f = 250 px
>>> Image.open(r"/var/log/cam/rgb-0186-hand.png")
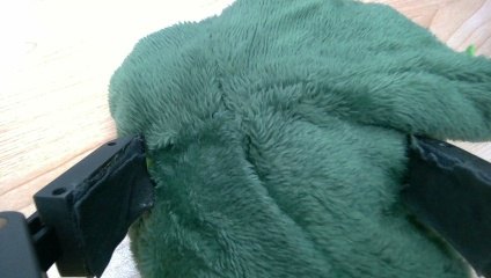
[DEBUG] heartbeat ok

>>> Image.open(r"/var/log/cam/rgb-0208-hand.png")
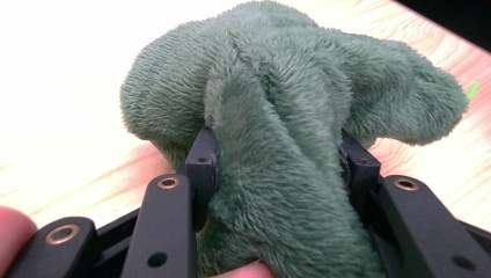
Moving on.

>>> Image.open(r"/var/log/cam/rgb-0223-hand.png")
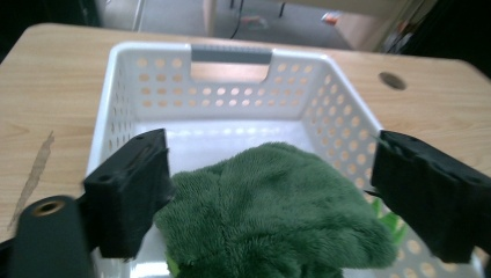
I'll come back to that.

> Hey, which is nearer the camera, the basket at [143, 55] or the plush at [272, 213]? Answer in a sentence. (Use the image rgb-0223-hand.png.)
That's the plush.
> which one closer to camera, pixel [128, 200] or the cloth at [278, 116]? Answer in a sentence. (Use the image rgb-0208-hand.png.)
Pretty sure it's the cloth at [278, 116].
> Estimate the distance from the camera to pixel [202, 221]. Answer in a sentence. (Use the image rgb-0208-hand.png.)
It's 83 mm away.
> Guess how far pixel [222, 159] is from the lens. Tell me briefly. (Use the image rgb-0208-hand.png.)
Estimated at 83 mm.
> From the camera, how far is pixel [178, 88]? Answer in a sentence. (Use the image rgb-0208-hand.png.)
It's about 96 mm away.
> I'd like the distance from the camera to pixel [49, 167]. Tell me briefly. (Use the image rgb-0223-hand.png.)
212 mm, roughly.
